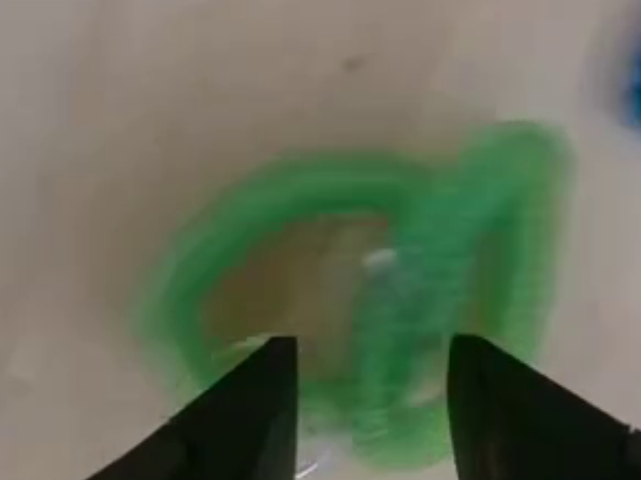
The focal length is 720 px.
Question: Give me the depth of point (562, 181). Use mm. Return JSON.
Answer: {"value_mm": 122}

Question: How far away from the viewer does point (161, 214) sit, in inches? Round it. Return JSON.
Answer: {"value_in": 4}

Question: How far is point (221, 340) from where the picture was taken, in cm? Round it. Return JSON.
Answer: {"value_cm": 11}

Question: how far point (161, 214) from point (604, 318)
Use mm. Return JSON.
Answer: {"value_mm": 80}

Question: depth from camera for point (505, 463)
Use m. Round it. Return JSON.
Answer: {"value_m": 0.08}

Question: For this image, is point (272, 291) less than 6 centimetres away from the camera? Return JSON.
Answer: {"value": false}

